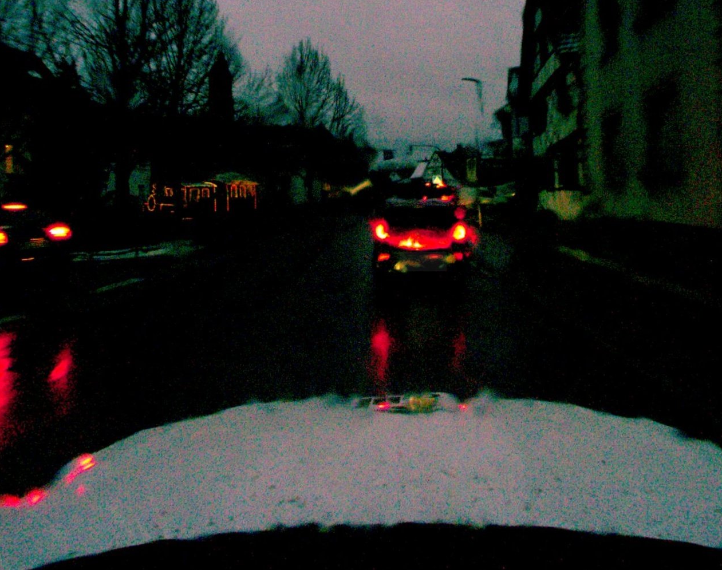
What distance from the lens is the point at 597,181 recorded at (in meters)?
12.4

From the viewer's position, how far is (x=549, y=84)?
17.7 meters

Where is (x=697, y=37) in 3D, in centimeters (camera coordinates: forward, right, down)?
(691, 459, -329)

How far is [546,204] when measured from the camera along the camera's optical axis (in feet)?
65.4

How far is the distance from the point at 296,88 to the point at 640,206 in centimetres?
2868

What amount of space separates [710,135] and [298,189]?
61.7 meters

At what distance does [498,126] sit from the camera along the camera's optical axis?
145 ft

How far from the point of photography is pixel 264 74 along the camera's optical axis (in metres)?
24.4

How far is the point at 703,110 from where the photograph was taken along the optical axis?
7.02m

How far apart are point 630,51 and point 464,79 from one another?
1355 cm

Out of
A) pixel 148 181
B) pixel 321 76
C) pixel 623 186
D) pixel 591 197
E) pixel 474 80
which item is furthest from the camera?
pixel 148 181

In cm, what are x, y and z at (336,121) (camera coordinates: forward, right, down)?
(3578, -166, -1063)

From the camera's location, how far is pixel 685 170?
773 centimetres

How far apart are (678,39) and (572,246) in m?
5.07

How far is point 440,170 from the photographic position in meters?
51.7

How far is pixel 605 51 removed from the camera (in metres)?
10.7

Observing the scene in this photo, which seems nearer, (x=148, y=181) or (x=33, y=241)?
(x=33, y=241)

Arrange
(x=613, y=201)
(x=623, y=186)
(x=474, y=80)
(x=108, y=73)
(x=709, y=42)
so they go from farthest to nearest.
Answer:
1. (x=474, y=80)
2. (x=108, y=73)
3. (x=613, y=201)
4. (x=623, y=186)
5. (x=709, y=42)

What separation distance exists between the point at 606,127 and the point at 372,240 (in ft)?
21.0

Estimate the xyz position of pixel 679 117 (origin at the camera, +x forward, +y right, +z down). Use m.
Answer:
(7.70, 4.73, -2.41)

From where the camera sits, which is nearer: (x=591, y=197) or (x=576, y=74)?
(x=591, y=197)

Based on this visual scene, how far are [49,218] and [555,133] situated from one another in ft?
48.7
